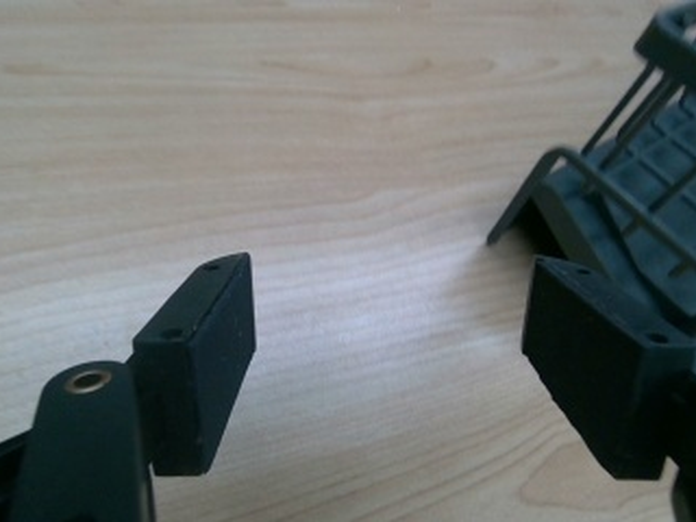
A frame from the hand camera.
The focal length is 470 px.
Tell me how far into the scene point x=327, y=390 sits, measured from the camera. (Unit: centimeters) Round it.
17
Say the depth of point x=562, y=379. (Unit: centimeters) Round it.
9
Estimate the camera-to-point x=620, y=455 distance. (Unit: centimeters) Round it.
7
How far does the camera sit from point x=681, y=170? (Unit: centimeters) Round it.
19
